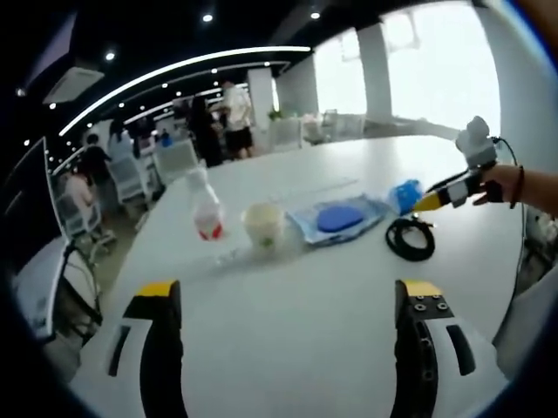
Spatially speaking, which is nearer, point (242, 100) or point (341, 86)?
point (242, 100)

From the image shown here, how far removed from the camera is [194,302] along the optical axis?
23.8 cm

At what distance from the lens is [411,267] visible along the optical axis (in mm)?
241

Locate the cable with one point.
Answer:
(411,238)

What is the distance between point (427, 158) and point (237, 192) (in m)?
0.948

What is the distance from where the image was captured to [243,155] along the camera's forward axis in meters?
2.516

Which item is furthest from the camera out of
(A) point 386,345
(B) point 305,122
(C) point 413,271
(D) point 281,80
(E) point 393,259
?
(D) point 281,80

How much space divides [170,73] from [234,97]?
120.87 inches

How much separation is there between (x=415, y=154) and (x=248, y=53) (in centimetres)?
472.2

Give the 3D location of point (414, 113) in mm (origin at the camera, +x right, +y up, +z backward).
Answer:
(1727, 1230, -1831)

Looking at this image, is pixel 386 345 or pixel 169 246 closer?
pixel 386 345

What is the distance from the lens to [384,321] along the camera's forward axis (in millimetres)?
178

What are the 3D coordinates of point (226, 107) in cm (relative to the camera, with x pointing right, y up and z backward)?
(-77.2, 124.4, -205.0)

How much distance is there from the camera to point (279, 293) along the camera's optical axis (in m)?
0.251

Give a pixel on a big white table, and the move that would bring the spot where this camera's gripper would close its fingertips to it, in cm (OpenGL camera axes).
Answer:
(288, 340), offset (0.4, -11.5, -5.8)

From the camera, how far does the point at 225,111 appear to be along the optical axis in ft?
6.841

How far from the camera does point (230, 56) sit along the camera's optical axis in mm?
3350

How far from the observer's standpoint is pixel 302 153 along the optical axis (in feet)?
3.184

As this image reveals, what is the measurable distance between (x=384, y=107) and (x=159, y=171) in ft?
10.982
